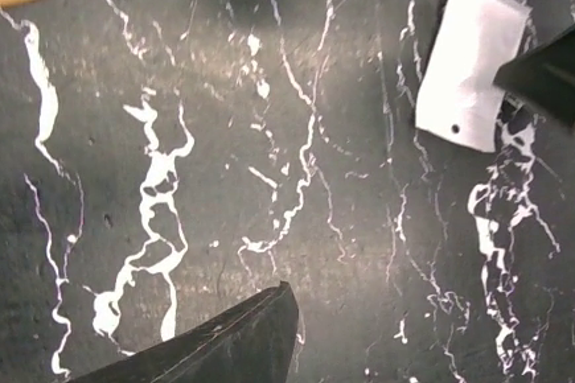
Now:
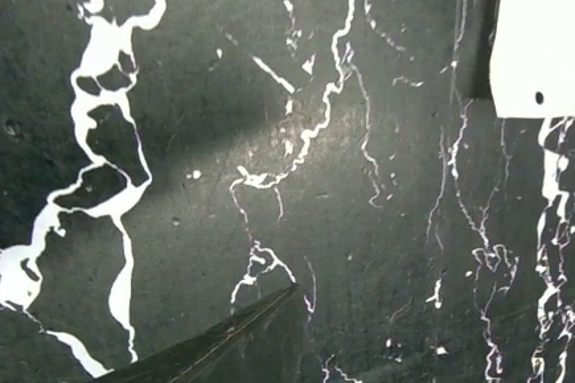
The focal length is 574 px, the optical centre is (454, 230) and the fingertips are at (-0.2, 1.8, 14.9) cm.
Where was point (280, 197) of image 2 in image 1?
[273, 257]
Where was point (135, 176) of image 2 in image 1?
[177, 246]
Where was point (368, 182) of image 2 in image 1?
[335, 246]
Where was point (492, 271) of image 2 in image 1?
[447, 313]
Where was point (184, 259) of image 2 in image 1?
[209, 301]
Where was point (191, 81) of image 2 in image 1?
[210, 185]
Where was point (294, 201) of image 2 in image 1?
[282, 260]
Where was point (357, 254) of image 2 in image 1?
[333, 298]
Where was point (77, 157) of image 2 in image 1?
[142, 235]
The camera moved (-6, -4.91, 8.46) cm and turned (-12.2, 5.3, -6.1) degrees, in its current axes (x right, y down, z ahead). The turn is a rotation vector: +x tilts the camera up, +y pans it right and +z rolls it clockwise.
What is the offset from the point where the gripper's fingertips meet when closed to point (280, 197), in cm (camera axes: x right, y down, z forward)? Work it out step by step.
Same point in image 1: (273, 257)
Lens distortion: small
Without the rotation = (273, 257) rotated by (12.2, -5.3, 6.1) degrees = (214, 109)
Shift in y = 109 - 197 = -88 px
Pixels from centre = 109 - 230 = -121 px
Depth = (focal length * move down - pixels from centre * move ahead) / shift = (574 * (-4.91) - (-121) * 8.46) / (-88) = (-2818.34 - (-1023.66)) / (-88) = -1794.68 / (-88) = 20.4 cm
Right of the camera = (x - centre x) * depth / focal length = (280 - 454) * 20.4 / 574 = -6.2 cm
Down from the camera = (y - centre y) * depth / focal length = (197 - 230) * 20.4 / 574 = -1.2 cm
Offset = (right, down, depth) - fingertips = (-6.2, -1.2, 20.4) - (-0.2, 1.8, 14.9) = (-6.0, -3.0, 5.5) cm
Between the fingers? no
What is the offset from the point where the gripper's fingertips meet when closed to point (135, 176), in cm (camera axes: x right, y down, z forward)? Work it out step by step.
Same point in image 1: (177, 246)
Lens distortion: small
Without the rotation = (177, 246) rotated by (12.2, -5.3, 6.1) degrees = (107, 85)
Shift in y = 85 - 176 = -91 px
Pixels from centre = 85 - 230 = -145 px
Depth = (focal length * move down - pixels from centre * move ahead) / shift = (574 * (-4.91) - (-145) * 8.46) / (-91) = (-2818.34 - (-1226.7)) / (-91) = -1591.64 / (-91) = 17.5 cm
Right of the camera ~ -9.9 cm
Down from the camera ~ -1.7 cm
Offset = (right, down, depth) - fingertips = (-9.9, -1.7, 17.5) - (-0.2, 1.8, 14.9) = (-9.7, -3.5, 2.6) cm
Between the fingers? no
